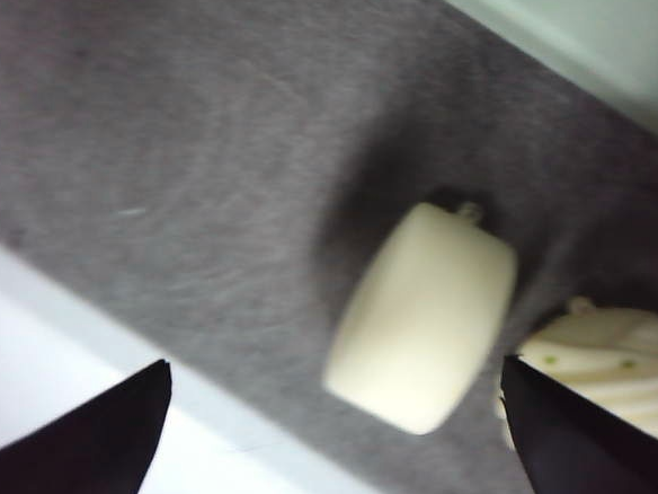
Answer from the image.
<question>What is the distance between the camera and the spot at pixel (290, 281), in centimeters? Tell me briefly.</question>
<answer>The spot at pixel (290, 281) sits 17.4 cm from the camera.</answer>
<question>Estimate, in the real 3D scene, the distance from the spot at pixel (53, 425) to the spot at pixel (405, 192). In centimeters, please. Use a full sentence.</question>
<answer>Measured in 3D, the distance from the spot at pixel (53, 425) to the spot at pixel (405, 192) is 11.1 cm.</answer>
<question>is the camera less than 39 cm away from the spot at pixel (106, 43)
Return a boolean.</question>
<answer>true</answer>
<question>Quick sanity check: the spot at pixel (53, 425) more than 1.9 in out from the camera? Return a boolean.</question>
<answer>true</answer>
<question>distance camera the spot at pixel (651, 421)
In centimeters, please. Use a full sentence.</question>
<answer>The spot at pixel (651, 421) appears at a camera distance of 13.2 cm.</answer>
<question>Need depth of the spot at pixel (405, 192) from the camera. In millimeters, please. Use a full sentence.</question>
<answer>The estimated depth of the spot at pixel (405, 192) from the camera is 159 mm.</answer>
